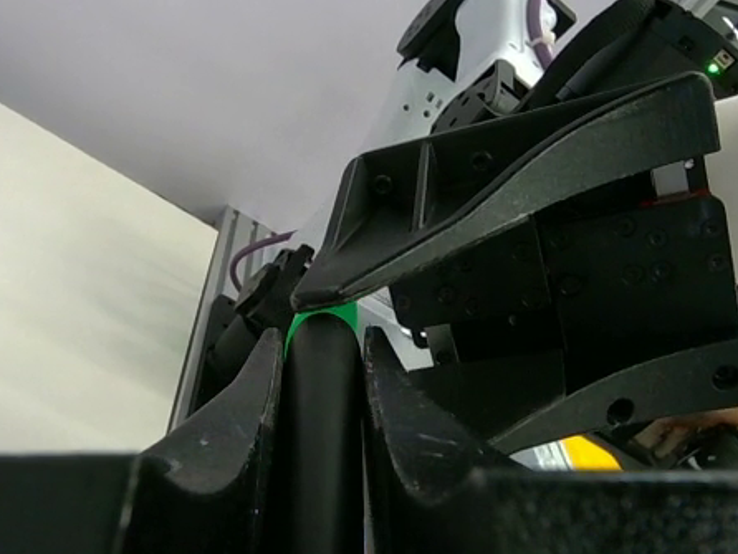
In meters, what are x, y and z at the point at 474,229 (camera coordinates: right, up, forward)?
(0.025, 0.011, 0.155)

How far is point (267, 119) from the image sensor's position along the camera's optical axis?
2.606 feet

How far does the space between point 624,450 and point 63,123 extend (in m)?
3.687

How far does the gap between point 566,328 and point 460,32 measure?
34.2cm

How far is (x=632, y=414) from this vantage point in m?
0.186

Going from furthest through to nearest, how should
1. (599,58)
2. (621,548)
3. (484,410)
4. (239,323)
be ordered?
(239,323) → (599,58) → (484,410) → (621,548)

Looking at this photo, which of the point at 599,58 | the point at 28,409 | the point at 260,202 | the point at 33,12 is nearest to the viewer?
the point at 599,58

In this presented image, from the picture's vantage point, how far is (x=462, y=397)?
7.28 inches

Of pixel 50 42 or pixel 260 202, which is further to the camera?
pixel 260 202

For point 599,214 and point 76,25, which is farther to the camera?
point 76,25

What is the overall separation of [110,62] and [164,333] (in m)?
0.357

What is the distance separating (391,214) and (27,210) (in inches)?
20.60

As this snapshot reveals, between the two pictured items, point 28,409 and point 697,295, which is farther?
point 28,409

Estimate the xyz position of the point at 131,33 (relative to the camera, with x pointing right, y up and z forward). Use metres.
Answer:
(-0.273, 0.280, 0.722)

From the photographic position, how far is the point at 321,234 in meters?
0.520

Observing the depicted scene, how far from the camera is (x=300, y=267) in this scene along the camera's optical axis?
1.686 ft

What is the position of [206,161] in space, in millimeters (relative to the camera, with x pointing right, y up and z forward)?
(-208, 148, 815)

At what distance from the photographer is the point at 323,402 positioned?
4.16 inches

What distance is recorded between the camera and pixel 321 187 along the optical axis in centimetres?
85.0

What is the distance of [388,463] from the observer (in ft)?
0.252

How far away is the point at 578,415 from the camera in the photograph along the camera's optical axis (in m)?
0.178

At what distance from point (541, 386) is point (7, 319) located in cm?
44.3

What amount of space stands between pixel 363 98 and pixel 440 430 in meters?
0.742
